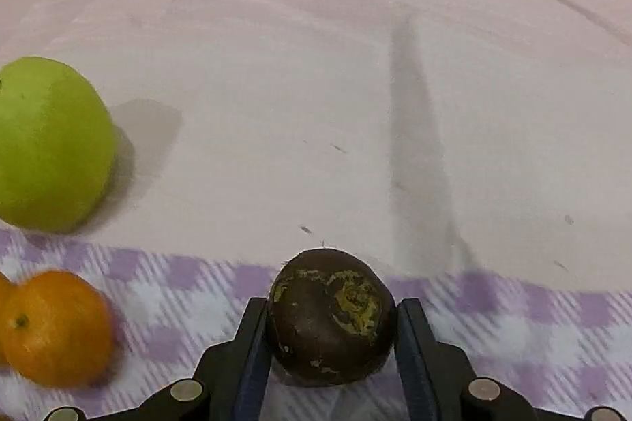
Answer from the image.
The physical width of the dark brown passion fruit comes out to 0.034 m.
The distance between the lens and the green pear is 0.113 m.
